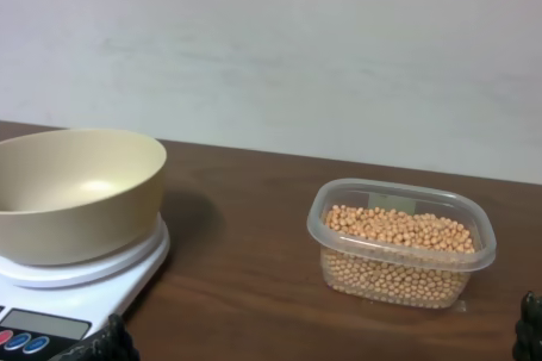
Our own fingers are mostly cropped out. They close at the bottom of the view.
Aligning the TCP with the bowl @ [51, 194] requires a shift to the left.
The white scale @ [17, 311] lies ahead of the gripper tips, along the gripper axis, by 15.6cm.
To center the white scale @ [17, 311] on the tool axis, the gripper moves 22.5cm left and 11.9cm down.
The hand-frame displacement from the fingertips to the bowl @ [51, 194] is 26.1cm left, 7.3cm down and 27.6cm forward.
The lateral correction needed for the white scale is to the left.
